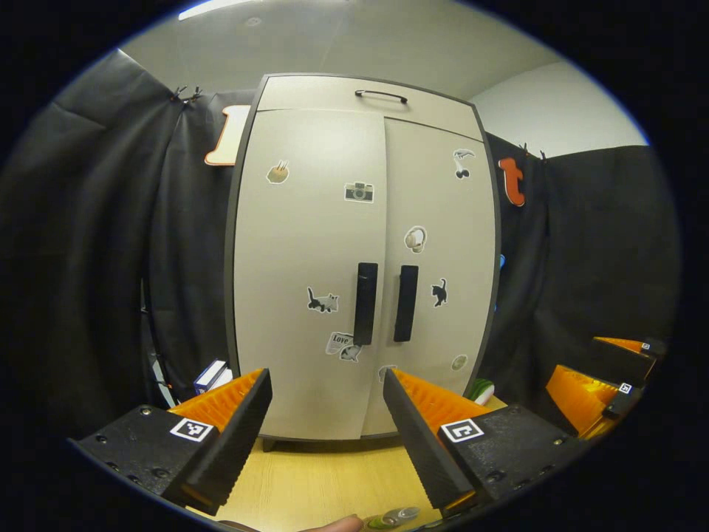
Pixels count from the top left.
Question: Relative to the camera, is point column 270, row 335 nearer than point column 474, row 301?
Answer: Yes.

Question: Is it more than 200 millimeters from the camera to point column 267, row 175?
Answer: Yes.

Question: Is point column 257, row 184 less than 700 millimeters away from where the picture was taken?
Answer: Yes.

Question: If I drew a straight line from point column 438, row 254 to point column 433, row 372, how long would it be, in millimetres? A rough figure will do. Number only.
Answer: 258

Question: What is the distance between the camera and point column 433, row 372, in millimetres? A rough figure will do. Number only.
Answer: 402

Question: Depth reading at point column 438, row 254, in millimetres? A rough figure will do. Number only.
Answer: 380

